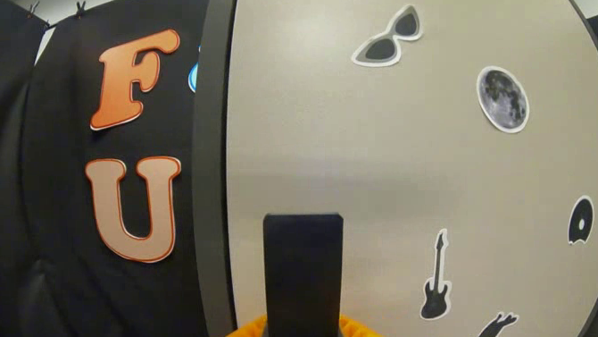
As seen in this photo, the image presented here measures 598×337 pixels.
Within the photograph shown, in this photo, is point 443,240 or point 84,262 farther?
point 84,262

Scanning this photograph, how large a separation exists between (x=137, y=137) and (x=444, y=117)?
2.218 feet

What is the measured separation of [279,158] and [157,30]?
802 mm

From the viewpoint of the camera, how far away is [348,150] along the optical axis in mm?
135

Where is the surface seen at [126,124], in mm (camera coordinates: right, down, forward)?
(-427, -135, 630)

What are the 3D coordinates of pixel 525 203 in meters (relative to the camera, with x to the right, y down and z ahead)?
(0.137, 0.020, 0.137)

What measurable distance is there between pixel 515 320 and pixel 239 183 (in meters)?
0.210

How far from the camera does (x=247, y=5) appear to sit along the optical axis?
137 mm

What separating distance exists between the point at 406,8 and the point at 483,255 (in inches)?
6.73

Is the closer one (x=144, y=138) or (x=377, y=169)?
(x=377, y=169)

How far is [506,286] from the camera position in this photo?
13.5 cm

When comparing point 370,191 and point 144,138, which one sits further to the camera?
point 144,138

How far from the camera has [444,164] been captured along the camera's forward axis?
0.449ft

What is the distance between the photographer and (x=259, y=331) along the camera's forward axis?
112mm

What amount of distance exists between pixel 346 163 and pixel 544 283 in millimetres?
177

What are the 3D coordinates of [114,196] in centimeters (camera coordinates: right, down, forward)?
(-45.6, 6.7, 61.8)

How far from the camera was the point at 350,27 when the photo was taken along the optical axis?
13.8cm

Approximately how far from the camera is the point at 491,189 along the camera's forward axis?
137 millimetres

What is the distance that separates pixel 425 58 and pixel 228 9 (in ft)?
0.364

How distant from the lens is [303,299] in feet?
0.329

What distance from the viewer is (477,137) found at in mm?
138
